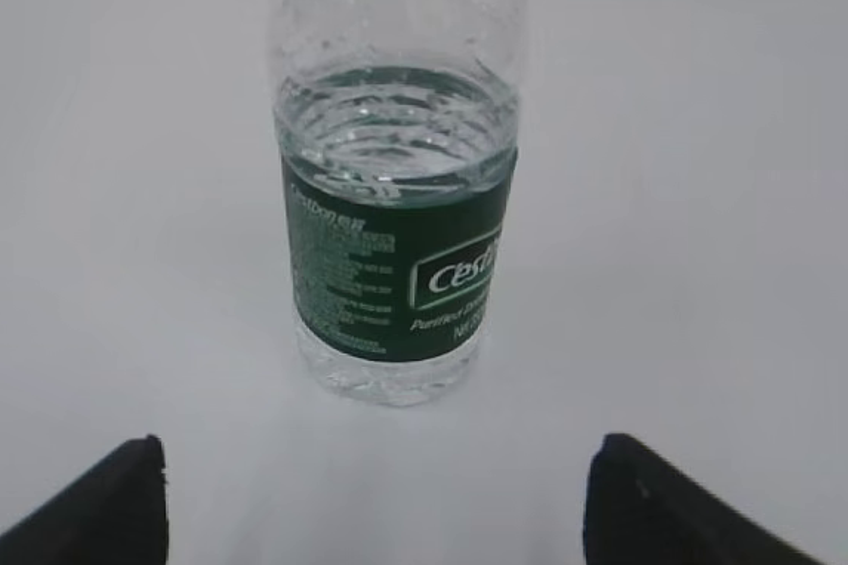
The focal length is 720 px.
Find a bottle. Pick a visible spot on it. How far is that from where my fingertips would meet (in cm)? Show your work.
Where the fingertips would meet: at (370, 461), depth ≈ 12.1 cm
Bottle: at (395, 73), depth ≈ 15.9 cm
Forward = object depth - fingertip depth = 15.9 - 12.1 = 3.8 cm
Right of the fingertips ≈ 0.5 cm
Down from the fingertips ≈ -7.7 cm
Distance = sqrt(forward^2 + right^2 + down^2) = sqrt(3.8^2 + 0.5^2 + (-7.7)^2) = 8.6 cm
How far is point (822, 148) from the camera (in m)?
0.319
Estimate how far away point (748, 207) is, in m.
0.290
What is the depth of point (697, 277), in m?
0.262
